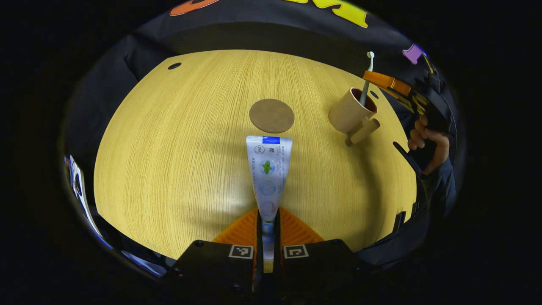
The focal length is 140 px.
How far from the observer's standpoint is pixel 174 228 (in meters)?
0.133

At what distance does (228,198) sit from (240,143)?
0.301 feet

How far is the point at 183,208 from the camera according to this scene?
149 mm

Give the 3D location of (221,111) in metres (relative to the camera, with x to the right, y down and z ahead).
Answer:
(-0.085, -0.083, 0.215)

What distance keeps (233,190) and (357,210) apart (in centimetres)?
22.2

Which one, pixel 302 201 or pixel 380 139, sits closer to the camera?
pixel 302 201

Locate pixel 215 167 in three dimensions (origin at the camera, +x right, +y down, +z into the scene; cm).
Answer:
(-7.7, 2.4, 18.0)

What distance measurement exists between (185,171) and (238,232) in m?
0.131

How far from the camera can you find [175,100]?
0.213 metres

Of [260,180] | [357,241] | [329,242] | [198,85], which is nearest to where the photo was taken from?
[329,242]

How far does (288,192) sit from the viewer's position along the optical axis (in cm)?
18.7

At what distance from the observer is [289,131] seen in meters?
0.226

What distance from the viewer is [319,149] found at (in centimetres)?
22.3

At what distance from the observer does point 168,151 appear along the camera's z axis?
17.5cm

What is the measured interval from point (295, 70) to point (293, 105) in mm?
172

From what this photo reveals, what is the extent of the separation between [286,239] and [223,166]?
137 millimetres

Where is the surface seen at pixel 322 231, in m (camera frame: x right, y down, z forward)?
(0.082, 0.141, 0.169)

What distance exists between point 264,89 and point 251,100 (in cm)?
5.0

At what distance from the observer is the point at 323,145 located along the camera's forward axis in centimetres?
22.8

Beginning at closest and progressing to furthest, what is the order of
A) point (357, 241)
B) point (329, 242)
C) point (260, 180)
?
point (329, 242) → point (260, 180) → point (357, 241)

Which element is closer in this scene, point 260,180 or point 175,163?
point 260,180

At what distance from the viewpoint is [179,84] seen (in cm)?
23.4

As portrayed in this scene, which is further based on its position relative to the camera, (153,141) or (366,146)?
(366,146)
